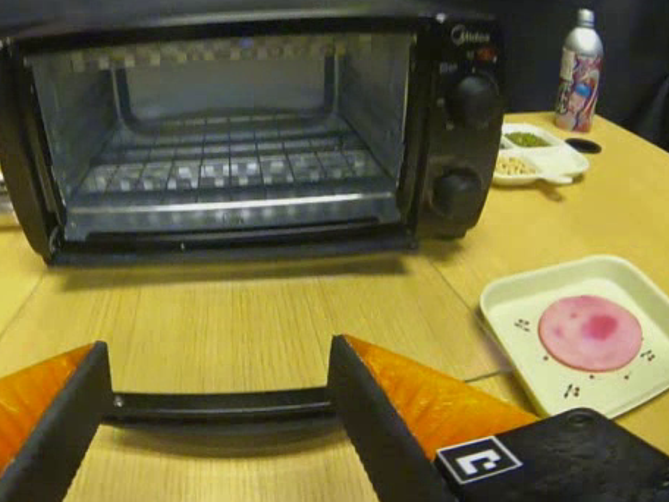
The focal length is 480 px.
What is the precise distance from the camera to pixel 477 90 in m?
0.261

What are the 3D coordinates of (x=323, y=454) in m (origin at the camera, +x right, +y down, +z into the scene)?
(0.001, 0.115, 0.215)

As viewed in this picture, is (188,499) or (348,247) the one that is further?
(348,247)

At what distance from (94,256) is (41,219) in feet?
0.156

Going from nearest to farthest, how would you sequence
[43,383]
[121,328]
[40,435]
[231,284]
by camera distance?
[40,435], [43,383], [121,328], [231,284]

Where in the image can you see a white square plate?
(663,369)

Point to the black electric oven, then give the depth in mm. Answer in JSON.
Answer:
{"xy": [244, 128], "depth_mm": 435}

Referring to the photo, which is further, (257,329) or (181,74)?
(181,74)

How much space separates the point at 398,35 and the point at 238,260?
19.7 centimetres

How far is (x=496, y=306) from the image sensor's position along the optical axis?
0.308 meters

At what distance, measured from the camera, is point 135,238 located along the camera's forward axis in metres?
0.300

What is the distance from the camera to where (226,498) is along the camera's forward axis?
0.614 ft

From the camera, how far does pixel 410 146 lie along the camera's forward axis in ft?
0.968

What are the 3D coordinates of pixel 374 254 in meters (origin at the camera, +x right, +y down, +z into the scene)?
(0.030, 0.004, 0.350)

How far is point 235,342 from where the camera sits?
0.272 m

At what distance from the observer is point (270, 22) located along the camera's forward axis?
0.222m

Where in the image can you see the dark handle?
(216,407)

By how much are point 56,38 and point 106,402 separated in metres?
0.216

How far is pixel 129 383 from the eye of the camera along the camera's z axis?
235 millimetres

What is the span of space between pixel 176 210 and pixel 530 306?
0.852ft
